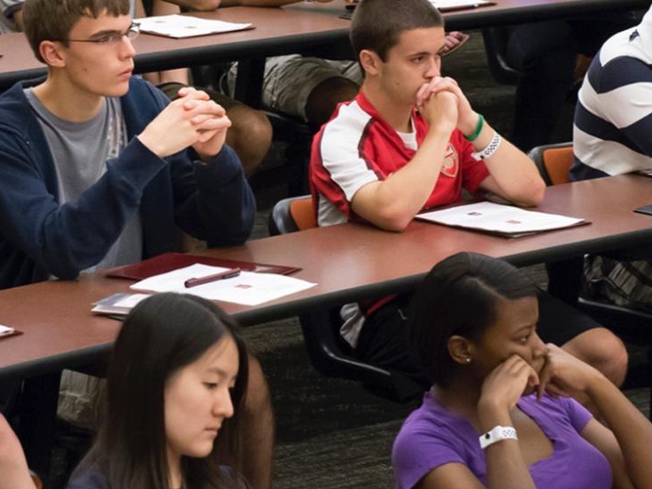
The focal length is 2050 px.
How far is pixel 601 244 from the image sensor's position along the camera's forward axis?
157 inches

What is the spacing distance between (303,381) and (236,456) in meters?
2.31

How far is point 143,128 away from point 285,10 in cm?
135

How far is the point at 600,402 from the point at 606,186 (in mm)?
1091

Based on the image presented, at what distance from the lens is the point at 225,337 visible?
2.83m

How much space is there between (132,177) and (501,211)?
0.85 m

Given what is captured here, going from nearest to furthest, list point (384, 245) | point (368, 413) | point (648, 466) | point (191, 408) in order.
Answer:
point (191, 408), point (648, 466), point (384, 245), point (368, 413)

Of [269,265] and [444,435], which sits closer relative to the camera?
[444,435]

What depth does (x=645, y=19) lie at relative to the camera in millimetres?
4512

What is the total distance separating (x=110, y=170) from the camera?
146 inches

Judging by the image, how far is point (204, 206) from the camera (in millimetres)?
3981

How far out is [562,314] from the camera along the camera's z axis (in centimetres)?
417

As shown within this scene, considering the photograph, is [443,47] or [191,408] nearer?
[191,408]

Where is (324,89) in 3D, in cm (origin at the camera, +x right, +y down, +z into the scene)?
(0, -40, 534)

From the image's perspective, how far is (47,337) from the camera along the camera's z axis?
3419mm

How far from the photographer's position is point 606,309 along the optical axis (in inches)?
172

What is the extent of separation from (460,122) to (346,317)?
0.46m

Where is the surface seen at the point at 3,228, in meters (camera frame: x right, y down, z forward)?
(-0.60, -0.03, 3.80)

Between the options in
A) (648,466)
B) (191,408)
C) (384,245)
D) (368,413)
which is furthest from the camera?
(368,413)

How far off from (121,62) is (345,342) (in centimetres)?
74

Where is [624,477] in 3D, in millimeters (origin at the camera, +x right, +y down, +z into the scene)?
(488, 379, 3396)

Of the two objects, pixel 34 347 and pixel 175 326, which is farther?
pixel 34 347

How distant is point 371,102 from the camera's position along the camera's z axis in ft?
13.9
